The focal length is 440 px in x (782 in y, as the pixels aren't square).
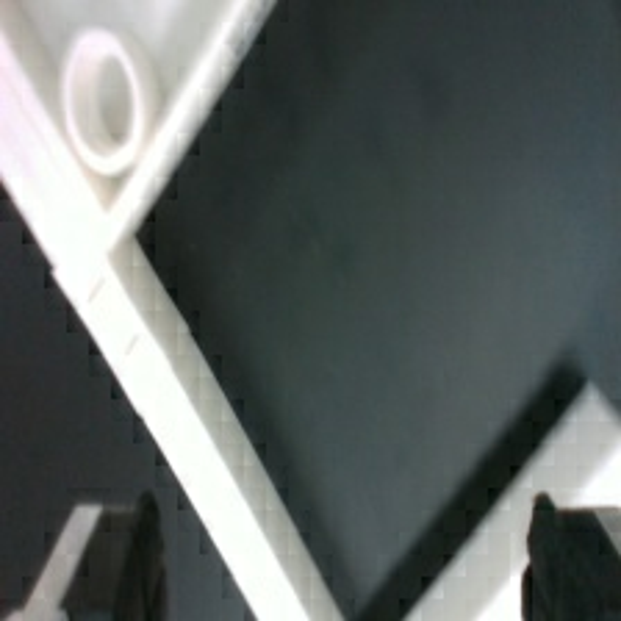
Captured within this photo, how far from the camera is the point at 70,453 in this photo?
0.776 ft

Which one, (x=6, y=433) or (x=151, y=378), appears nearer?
(x=151, y=378)

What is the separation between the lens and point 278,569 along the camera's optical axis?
0.215 m

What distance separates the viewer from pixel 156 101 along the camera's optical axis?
19.6cm

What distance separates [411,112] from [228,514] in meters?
0.140

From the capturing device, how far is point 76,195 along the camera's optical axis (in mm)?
189

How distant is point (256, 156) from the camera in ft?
0.699

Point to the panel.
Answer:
[153,361]

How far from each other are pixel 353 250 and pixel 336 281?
12mm

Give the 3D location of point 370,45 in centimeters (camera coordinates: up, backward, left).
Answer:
(6.9, -20.6, -2.6)

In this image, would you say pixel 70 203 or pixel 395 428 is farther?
pixel 395 428

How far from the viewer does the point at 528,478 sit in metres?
0.231

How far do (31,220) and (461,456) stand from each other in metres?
0.220

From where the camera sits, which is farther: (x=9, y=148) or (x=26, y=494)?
(x=26, y=494)

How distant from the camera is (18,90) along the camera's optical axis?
7.32 inches

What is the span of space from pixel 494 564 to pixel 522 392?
0.053m

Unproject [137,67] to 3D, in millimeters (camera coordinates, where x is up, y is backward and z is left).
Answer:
(56, -185, 75)

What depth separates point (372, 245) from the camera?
0.221 metres
